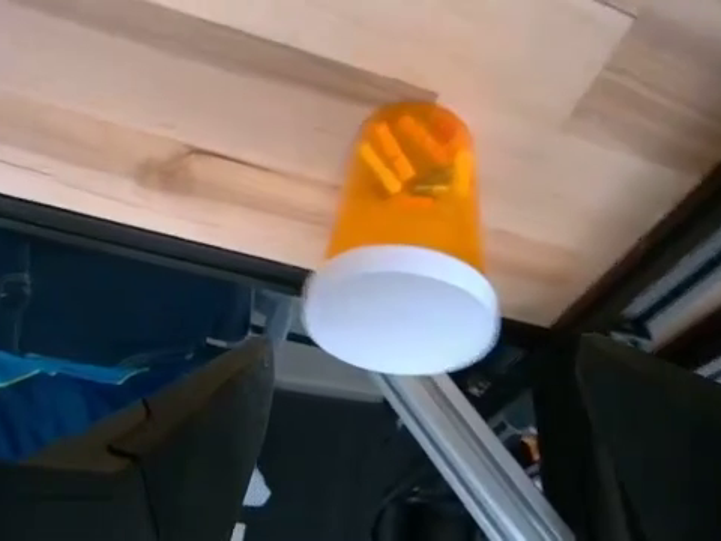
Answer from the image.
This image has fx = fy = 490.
Query: which is deeper the white cap or point [481, 474]
Result: Point [481, 474]
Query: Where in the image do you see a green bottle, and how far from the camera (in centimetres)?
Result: No green bottle visible
